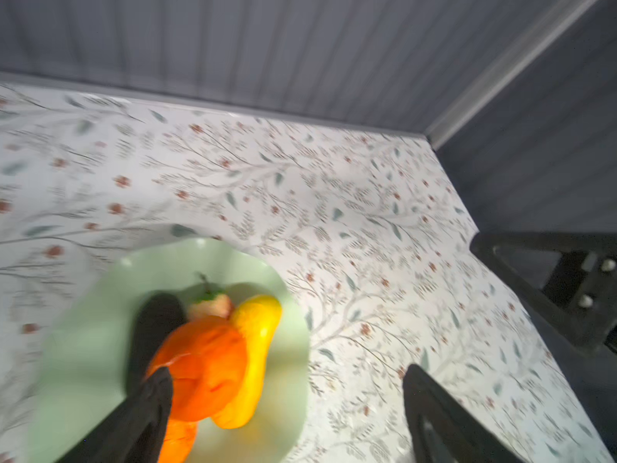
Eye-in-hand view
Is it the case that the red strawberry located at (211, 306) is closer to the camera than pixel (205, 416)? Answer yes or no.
No.
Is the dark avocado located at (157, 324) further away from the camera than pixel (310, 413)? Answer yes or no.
No.
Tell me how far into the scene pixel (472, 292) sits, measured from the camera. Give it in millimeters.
530 mm.
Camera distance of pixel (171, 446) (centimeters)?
20.5 cm.
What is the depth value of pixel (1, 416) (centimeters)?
19.5 cm.
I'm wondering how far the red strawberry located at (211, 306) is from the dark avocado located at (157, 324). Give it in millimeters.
51 mm.
